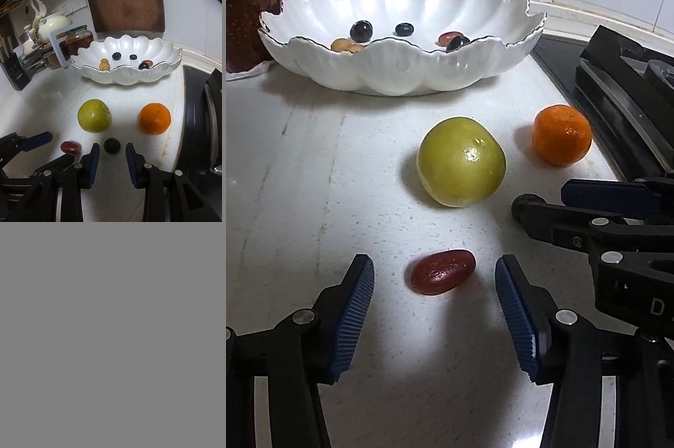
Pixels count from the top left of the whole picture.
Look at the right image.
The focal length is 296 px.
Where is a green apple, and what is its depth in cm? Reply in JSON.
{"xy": [462, 161], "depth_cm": 14.2}
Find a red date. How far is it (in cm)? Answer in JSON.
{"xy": [442, 278], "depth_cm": 12.9}
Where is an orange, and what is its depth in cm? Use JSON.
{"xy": [561, 135], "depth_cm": 18.0}
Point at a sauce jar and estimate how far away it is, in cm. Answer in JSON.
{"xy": [240, 8], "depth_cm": 21.9}
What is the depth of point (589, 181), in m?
0.146
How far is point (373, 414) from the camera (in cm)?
9.7
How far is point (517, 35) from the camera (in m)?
0.271
